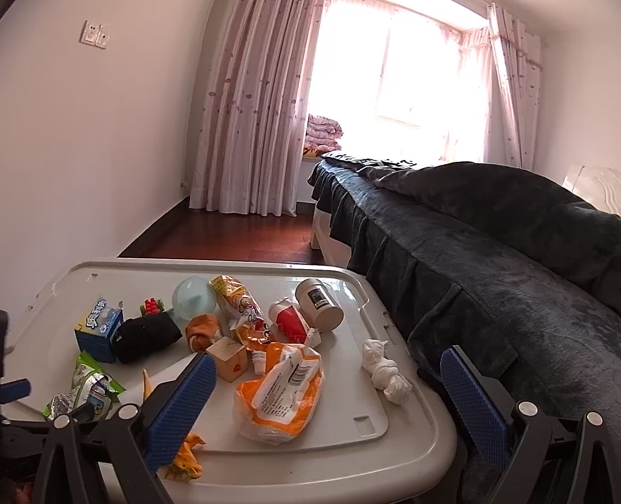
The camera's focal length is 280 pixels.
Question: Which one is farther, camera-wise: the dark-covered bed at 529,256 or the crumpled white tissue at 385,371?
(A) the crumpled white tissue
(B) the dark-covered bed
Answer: (B)

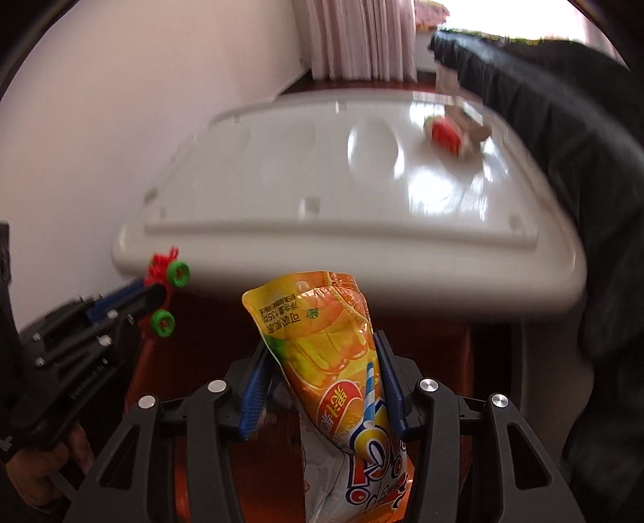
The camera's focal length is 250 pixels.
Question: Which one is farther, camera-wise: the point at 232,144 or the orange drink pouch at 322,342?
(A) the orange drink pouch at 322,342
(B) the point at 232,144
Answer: (B)

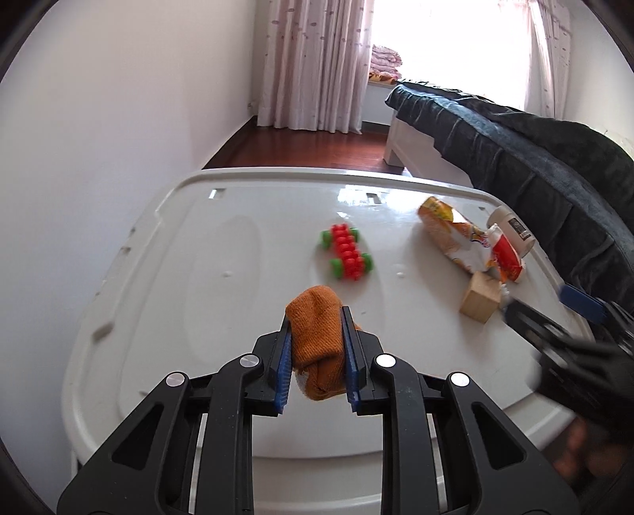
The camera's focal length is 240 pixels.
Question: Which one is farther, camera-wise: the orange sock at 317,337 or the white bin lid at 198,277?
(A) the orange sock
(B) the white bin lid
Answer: (B)

